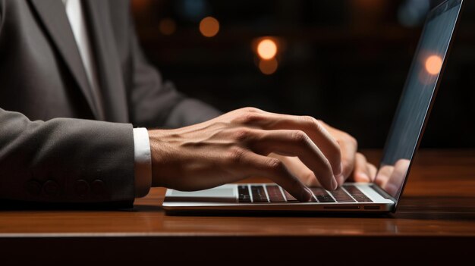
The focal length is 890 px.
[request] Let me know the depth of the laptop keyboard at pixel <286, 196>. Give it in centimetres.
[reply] 78.9 centimetres
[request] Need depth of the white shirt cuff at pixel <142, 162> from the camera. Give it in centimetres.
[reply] 76.6 centimetres
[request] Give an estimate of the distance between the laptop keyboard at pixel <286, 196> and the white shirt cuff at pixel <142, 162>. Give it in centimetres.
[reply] 13.1 centimetres
